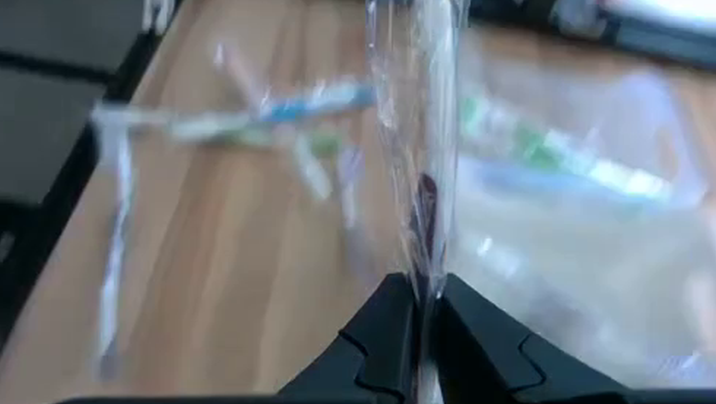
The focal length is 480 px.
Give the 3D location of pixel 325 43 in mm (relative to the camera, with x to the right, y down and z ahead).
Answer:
(-31, -152, 467)

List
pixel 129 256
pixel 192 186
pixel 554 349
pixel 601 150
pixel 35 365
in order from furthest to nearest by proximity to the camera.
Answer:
1. pixel 601 150
2. pixel 192 186
3. pixel 129 256
4. pixel 35 365
5. pixel 554 349

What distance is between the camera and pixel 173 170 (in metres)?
0.356

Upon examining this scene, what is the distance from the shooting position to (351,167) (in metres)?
0.382

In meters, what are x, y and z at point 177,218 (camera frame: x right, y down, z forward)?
(-0.123, 0.012, 0.335)

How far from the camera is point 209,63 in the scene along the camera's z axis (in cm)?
42.6

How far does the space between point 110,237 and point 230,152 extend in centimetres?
10.4

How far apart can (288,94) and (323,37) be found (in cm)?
8.9

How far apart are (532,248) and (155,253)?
258 mm

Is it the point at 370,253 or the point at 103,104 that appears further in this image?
the point at 103,104

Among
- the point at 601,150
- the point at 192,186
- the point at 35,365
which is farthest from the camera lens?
the point at 601,150

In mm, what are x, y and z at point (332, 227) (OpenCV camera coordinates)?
(-18, 19, 348)

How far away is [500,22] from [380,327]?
0.523 meters

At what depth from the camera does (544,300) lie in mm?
293

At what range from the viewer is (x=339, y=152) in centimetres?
38.8

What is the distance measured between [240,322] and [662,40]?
0.563m

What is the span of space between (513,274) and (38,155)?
1.171 ft

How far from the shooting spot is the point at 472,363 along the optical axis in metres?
0.075

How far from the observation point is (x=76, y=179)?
0.339 metres

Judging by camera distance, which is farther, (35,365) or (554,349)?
(35,365)

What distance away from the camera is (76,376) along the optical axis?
0.268 meters

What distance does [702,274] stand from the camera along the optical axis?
37.5 centimetres

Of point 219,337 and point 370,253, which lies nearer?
point 219,337
